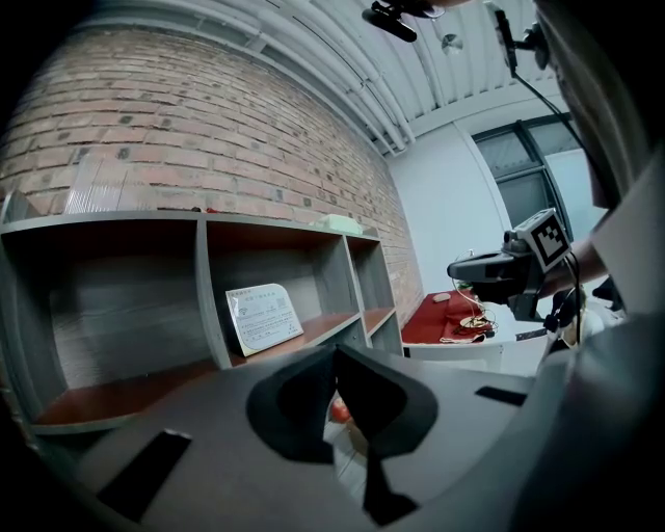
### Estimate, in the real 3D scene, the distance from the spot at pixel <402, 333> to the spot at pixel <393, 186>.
174.7 centimetres

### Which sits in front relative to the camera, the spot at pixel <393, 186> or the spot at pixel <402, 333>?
the spot at pixel <402, 333>

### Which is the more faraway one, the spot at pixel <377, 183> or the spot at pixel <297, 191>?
the spot at pixel <377, 183>

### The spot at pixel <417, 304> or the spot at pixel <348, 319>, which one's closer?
the spot at pixel <348, 319>

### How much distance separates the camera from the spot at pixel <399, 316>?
99.4 centimetres

